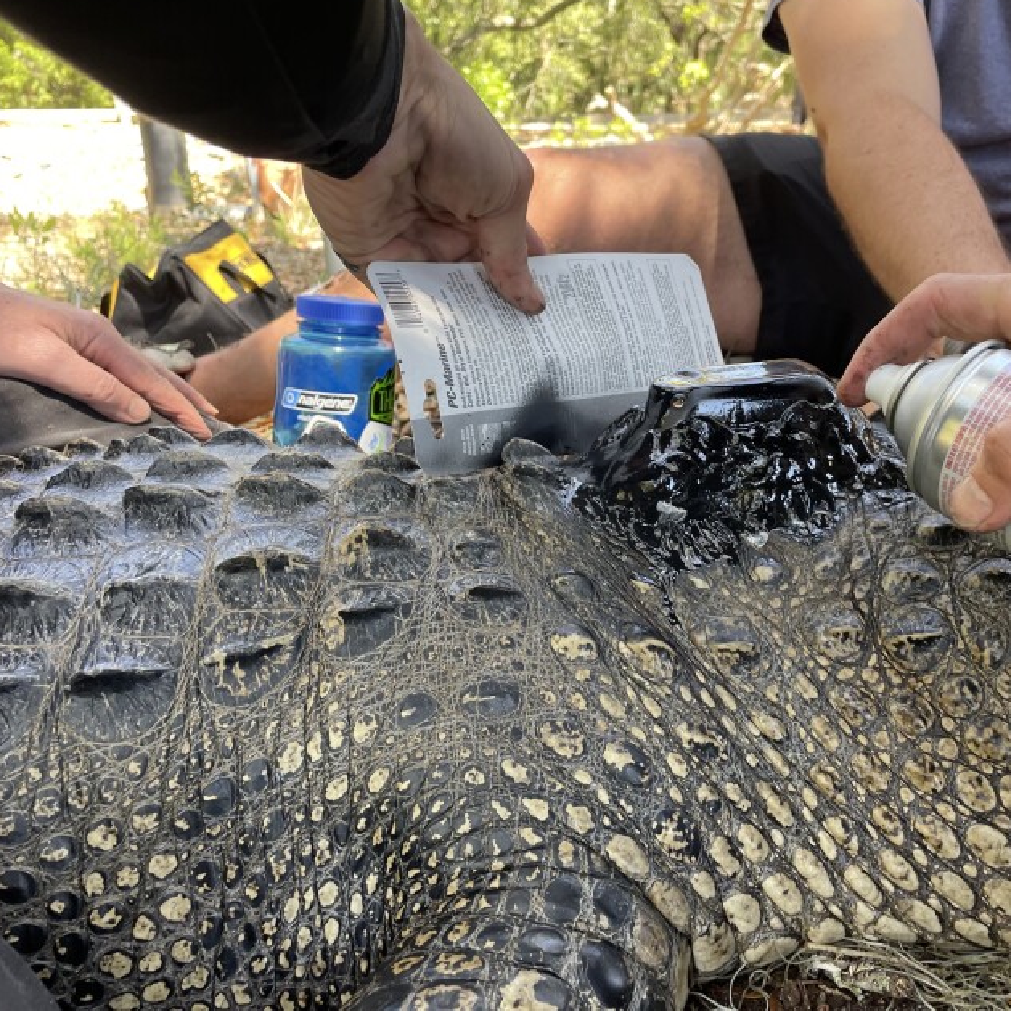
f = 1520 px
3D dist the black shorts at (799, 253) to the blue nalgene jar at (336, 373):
452 millimeters.
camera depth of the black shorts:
1385 millimeters.
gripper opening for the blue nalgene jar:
92 millimeters.
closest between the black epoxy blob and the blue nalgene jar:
The black epoxy blob.
